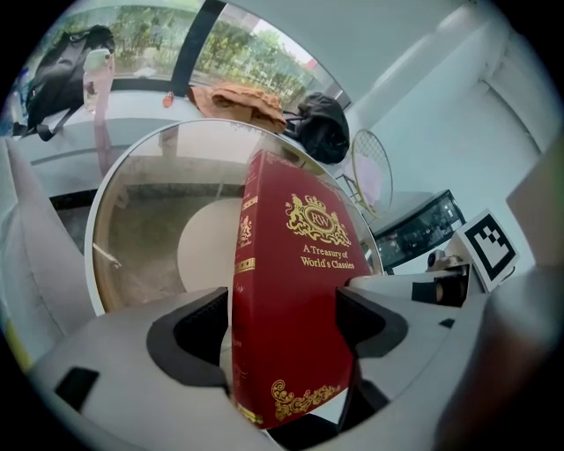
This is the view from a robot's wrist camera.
Operator: how far away is the spot at 322,299 from the spot at 302,194
Options: 11.7 cm | 5.7 cm
Robot: 11.7 cm
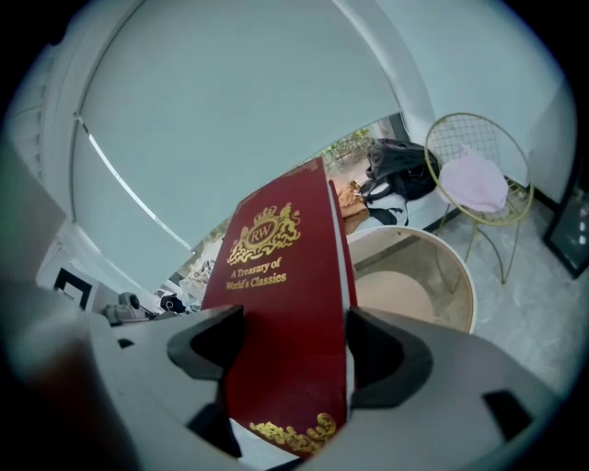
Operator: how far away is the spot at 266,200 from the spot at 259,276
Options: 1.6 cm | 3.6 cm | 7.9 cm
Robot: 7.9 cm
